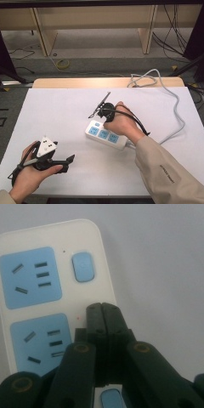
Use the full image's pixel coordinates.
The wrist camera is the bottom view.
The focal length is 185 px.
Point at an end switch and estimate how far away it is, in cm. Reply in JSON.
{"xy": [83, 267], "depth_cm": 11.2}
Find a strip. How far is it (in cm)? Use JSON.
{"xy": [32, 246], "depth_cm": 11.4}
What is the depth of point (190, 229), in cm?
14.8
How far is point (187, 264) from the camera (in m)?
0.14
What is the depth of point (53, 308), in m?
0.11
